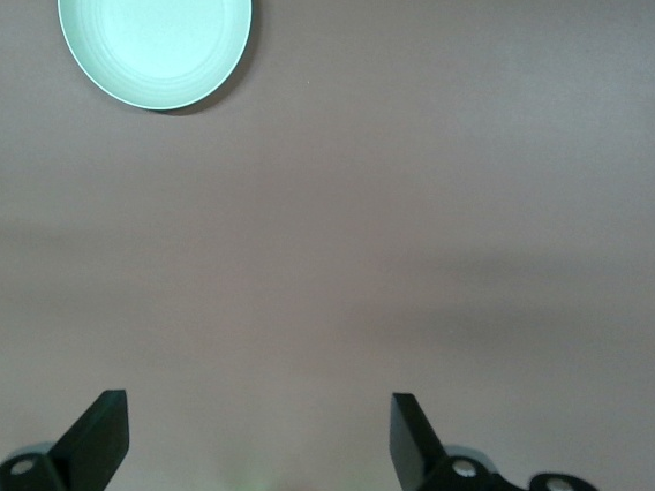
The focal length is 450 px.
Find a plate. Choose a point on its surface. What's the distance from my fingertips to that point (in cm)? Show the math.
Where the fingertips would meet: pixel (264, 402), depth ~ 16.4 cm
Plate: pixel (156, 31), depth ~ 53.6 cm
Forward = object depth - fingertip depth = 53.6 - 16.4 = 37.2 cm
Right of the fingertips ~ -15.5 cm
Down from the fingertips ~ -31.2 cm
Straight-line distance = sqrt(forward**2 + right**2 + down**2) = sqrt(37.2**2 + (-15.5)**2 + (-31.2)**2) = 51.0 cm
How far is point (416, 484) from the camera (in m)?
0.116
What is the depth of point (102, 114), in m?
0.563
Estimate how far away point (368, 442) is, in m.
0.637
